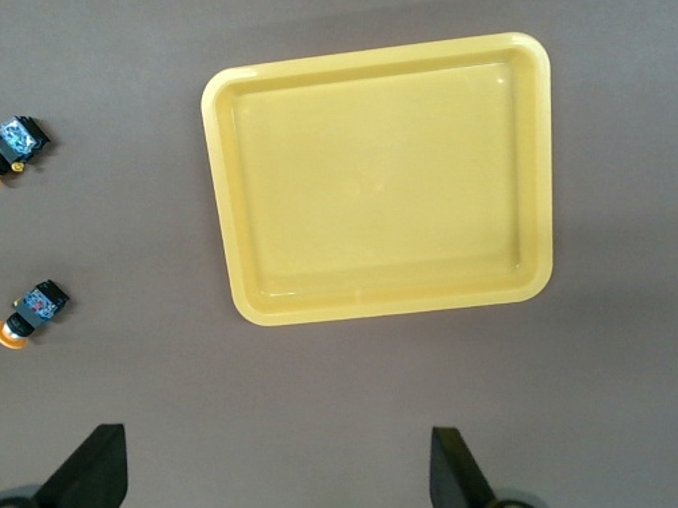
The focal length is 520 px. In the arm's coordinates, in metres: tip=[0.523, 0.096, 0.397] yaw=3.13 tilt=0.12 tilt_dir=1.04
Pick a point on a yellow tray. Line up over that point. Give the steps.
Yellow tray: pixel (383, 175)
Where the gripper would land: (326, 227)
Gap right in the image ~ 0.059 m
Gap up in the image ~ 0.055 m
Image right, in the arm's axes = (cos(yaw), sin(yaw)) = (cos(3.13), sin(3.13)) = (-1.000, 0.012)
Image up, in the arm's axes = (-sin(yaw), cos(yaw)) = (-0.012, -1.000)
Move = gap right * image right + gap up * image up = 0.059 * (-1.000, 0.012) + 0.055 * (-0.012, -1.000) = (-0.060, -0.054) m
Goal = tip + move = (0.523, 0.096) + (-0.060, -0.054) = (0.463, 0.042) m
Distance to move = sqrt((-0.060)**2 + (-0.054)**2) = 0.081 m
Lined up to begin with (within 0.02 m)? 0.081 >= 0.02, so no
